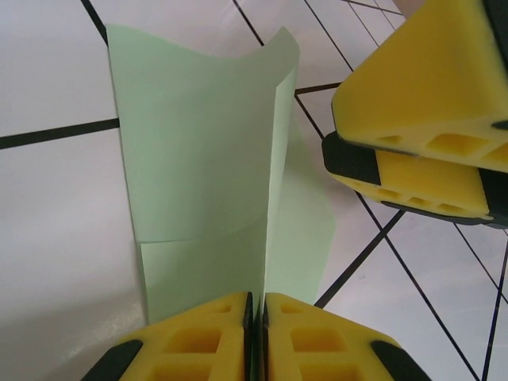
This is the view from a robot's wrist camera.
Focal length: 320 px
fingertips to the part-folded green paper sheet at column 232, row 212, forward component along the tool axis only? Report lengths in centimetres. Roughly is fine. Approximately 4 cm.
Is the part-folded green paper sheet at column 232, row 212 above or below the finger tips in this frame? Above.
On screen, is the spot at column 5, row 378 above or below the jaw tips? Below.
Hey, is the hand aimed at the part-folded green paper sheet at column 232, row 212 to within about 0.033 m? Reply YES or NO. YES.
